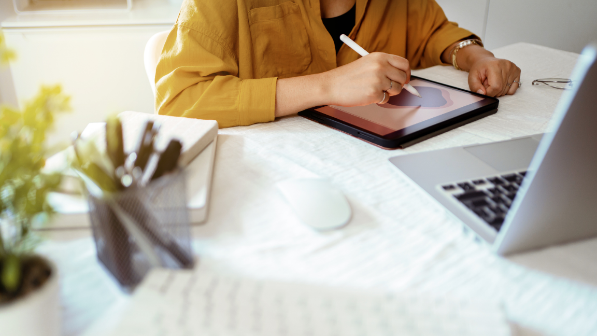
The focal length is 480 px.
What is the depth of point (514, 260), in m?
0.485
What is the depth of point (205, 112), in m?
0.789
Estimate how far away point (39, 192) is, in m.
0.393
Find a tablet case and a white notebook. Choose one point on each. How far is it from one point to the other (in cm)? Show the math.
Tablet case: pixel (409, 137), depth ≈ 70.6 cm
White notebook: pixel (132, 129), depth ≈ 65.8 cm
Difference across the image ≈ 39.6 cm
Depth difference = 70.6 - 65.8 = 4.8 cm
Straight-line distance = √(difference across the image² + depth difference²) = √(39.6² + 4.8²) = 39.9 cm
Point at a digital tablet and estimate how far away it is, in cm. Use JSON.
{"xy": [408, 113], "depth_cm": 78.3}
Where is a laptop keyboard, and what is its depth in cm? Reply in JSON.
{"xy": [487, 195], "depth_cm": 54.2}
